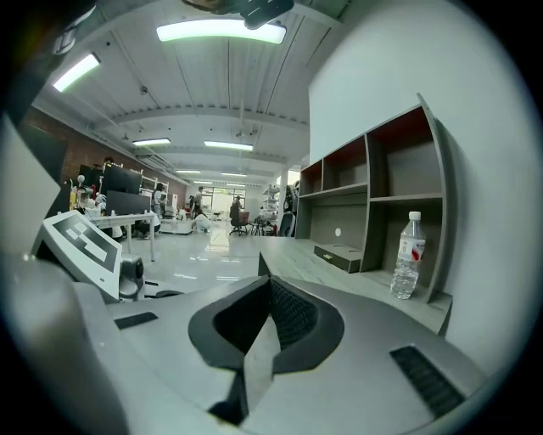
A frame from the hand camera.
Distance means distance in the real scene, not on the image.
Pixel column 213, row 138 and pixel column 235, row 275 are 3.68 meters apart.
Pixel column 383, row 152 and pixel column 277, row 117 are 2.63 meters apart.
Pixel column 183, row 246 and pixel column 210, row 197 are 2.55 meters apart.
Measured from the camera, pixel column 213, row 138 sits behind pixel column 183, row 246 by 0.55 meters.
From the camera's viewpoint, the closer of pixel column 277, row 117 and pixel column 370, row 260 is pixel column 370, row 260.
